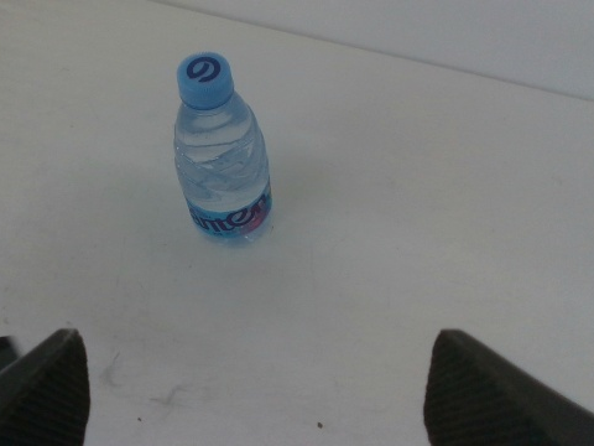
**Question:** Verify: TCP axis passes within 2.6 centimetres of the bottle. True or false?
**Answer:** true

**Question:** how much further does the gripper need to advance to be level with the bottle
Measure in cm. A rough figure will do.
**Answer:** 24 centimetres

